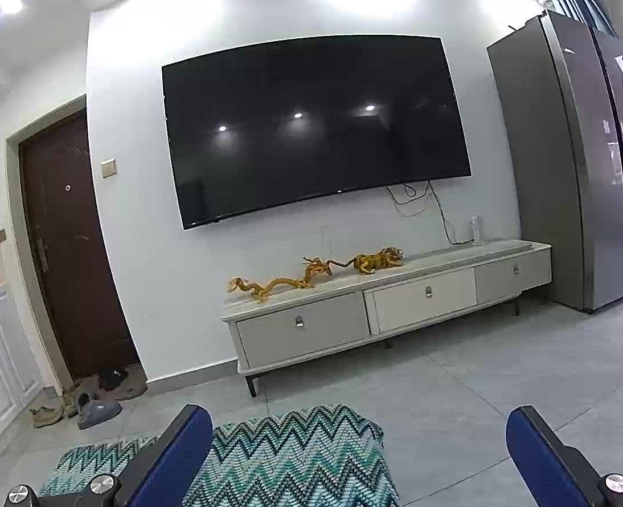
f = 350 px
From the viewpoint of this photo, the black TV seen at (315, 123) is 5.6 feet away.
The distance from the camera to the low cabinet seen at (389, 305) is 5.3 feet.
In the real scene, point (520, 274) and the low cabinet seen at (389, 305) are separated by 2.7 feet, point to point.
The distance between the camera and point (142, 172) comes out to 5.4 feet.
The estimated distance from the black TV seen at (315, 123) to point (611, 199) is 5.5 feet.
